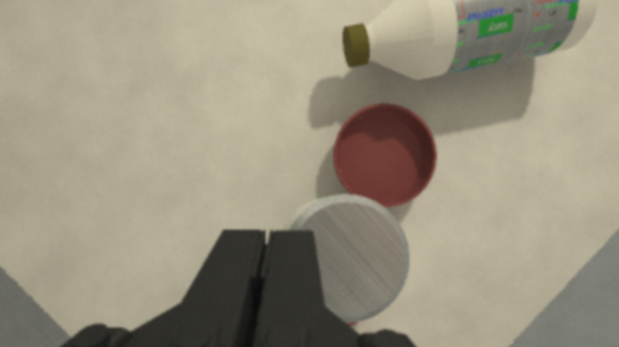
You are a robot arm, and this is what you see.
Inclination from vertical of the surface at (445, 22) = 75°
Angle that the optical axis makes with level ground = 84°
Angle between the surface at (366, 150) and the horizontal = 0°
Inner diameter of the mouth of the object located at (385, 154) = 0.08 m
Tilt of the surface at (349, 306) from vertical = 90°
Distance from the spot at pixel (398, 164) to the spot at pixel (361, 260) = 0.14 m
